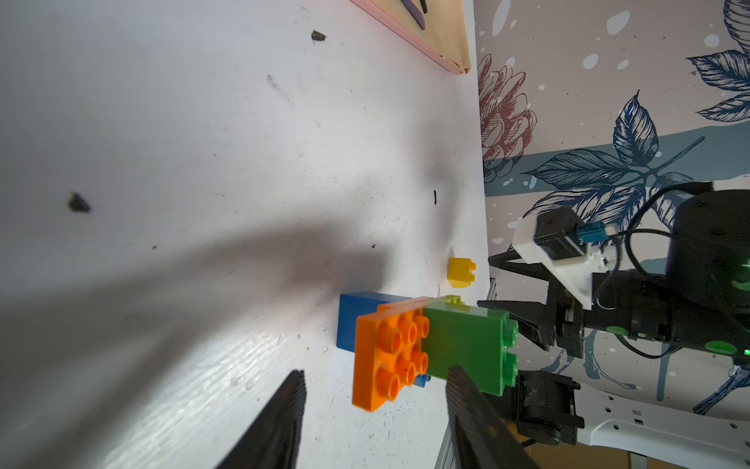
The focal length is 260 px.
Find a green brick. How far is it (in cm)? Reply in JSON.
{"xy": [472, 336], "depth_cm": 12.3}
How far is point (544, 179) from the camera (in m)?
0.609
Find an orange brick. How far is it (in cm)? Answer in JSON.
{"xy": [391, 331], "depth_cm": 10.3}
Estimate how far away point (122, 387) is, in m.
0.083
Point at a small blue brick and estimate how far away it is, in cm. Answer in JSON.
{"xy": [360, 303], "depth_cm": 16.7}
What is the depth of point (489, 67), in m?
0.600
